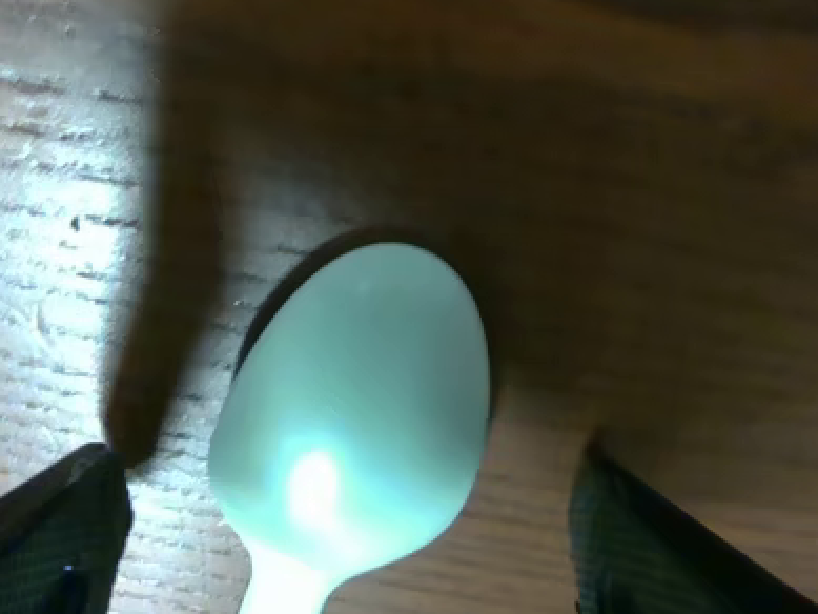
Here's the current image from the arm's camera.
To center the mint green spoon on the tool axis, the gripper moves 1 millimetre to the right and 16 millimetres up.
